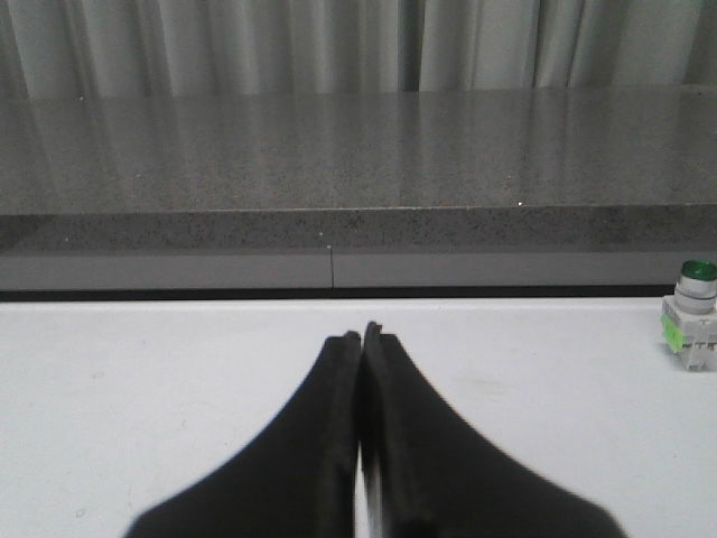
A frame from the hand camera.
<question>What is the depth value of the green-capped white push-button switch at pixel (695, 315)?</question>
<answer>about 0.412 meters</answer>
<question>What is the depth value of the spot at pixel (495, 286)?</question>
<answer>about 0.548 meters</answer>
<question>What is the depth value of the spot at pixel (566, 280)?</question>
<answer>about 0.538 meters</answer>
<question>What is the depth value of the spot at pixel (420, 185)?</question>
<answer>about 0.558 meters</answer>
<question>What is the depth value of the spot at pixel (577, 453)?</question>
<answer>about 0.357 meters</answer>
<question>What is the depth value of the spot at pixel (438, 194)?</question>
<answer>about 0.532 meters</answer>
